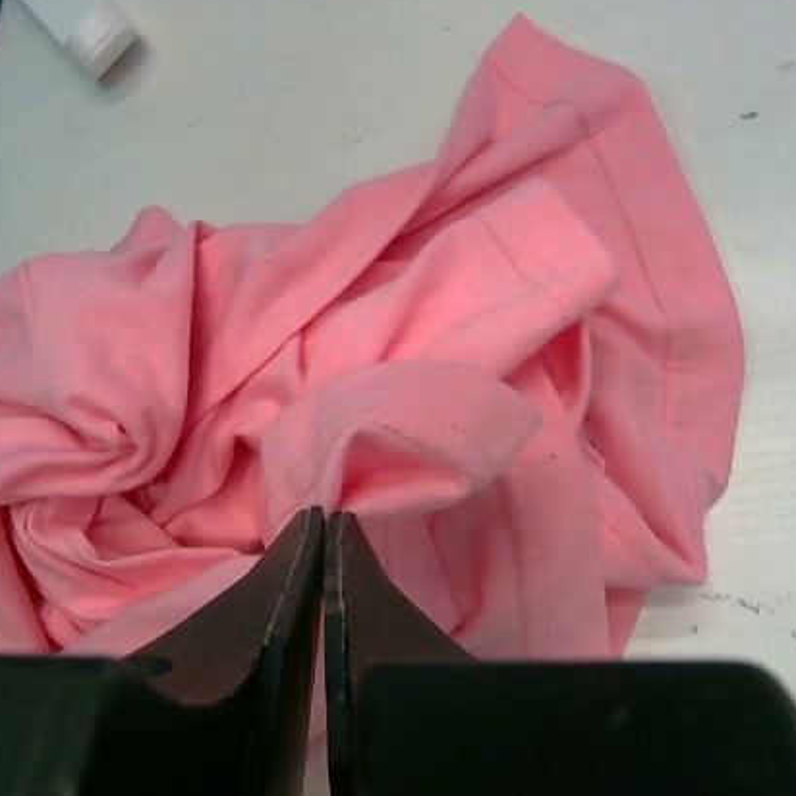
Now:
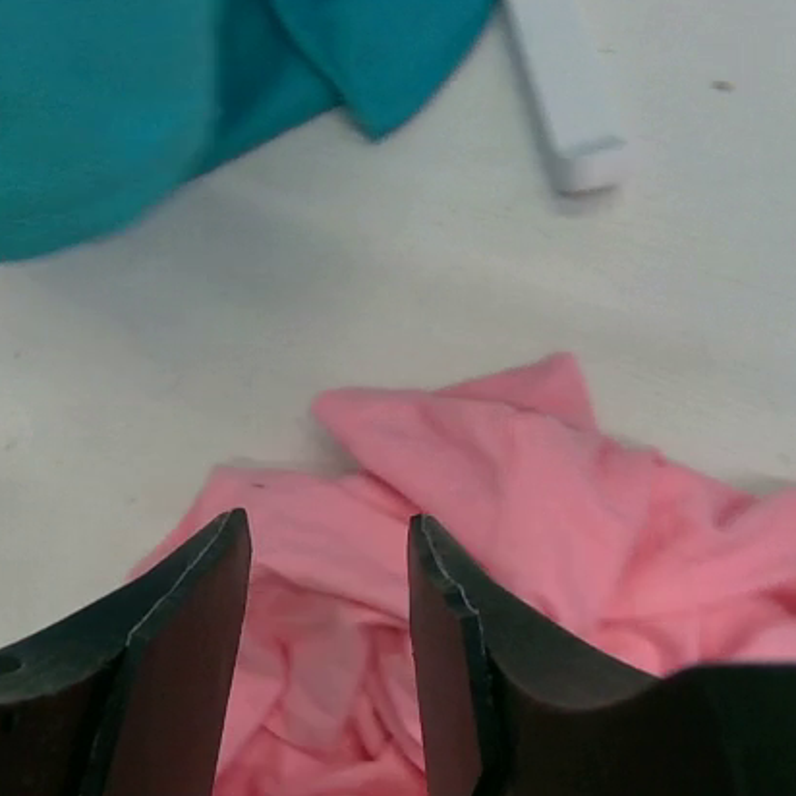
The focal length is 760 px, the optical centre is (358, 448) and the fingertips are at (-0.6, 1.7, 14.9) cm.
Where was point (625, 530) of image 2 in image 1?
[173, 303]
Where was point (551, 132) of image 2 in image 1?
[55, 36]
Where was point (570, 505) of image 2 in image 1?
[98, 306]
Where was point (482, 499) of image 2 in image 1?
[21, 351]
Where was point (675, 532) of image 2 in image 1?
[236, 280]
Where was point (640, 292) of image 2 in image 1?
[198, 122]
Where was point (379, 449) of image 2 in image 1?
out of view
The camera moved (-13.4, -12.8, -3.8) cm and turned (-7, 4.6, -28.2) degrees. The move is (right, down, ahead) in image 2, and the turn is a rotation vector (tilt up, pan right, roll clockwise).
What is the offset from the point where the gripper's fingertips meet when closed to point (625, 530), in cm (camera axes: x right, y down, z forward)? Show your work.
Match in image 1: (173, 303)
Lens distortion: small
Corrected for the turn = (173, 303) rotated by (7, -4.6, 28.2) degrees = (221, 113)
Shift in y = 113 - 530 = -417 px
Pixels from centre = 113 - 448 = -335 px
Depth = (focal length × move down - pixels from centre × move ahead) / shift = (760 × (-12.8) - (-335) × (-3.8)) / (-417) = (-9728 - 1273) / (-417) = -11001 / (-417) = 26.4 cm
Right of the camera = (x - centre x) × depth / focal length = (625 - 358) × 26.4 / 760 = 9.3 cm
Down from the camera = (y - centre y) × depth / focal length = (530 - 448) × 26.4 / 760 = 2.8 cm
Offset = (right, down, depth) - fingertips = (9.3, 2.8, 26.4) - (-0.6, 1.7, 14.9) = (9.9, 1.1, 11.5) cm
If I closed now, would that point be between the fingertips? no
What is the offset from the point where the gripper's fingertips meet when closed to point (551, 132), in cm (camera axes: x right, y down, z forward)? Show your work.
Match in image 1: (55, 36)
Lens distortion: small
Corrected for the turn = (55, 36) rotated by (7, -4.6, 28.2) degrees = (239, -228)
Shift in y = -228 - 132 = -360 px
Pixels from centre = -228 - 448 = -676 px
Depth = (focal length × move down - pixels from centre × move ahead) / shift = (760 × (-12.8) - (-676) × (-3.8)) / (-360) = (-9728 - 2568.8) / (-360) = -12296.8 / (-360) = 34.2 cm
Right of the camera ≈ 8.8 cm
Down from the camera ≈ -14.4 cm
Offset = (right, down, depth) - fingertips = (8.8, -14.4, 34.2) - (-0.6, 1.7, 14.9) = (9.4, -16.1, 19.3) cm
If I closed now, would that point be between the fingertips? no
